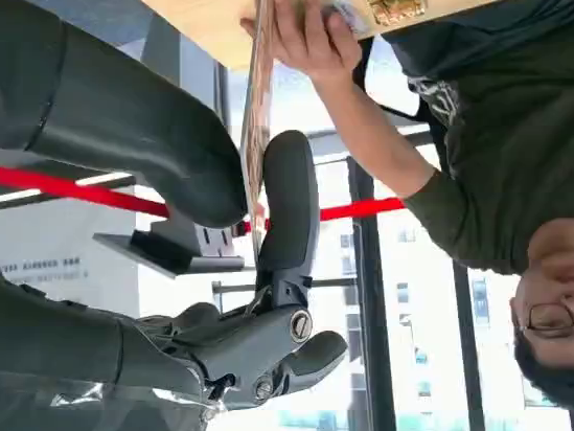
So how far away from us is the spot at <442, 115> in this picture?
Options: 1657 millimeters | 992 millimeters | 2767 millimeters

992 millimeters

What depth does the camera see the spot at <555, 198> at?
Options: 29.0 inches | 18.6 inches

29.0 inches

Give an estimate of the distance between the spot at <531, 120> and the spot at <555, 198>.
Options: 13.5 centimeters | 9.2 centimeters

13.5 centimeters

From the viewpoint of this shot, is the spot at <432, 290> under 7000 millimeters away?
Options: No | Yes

Yes

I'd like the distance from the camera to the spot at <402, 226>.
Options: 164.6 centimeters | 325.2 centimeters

325.2 centimeters

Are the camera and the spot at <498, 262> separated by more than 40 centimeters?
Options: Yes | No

Yes

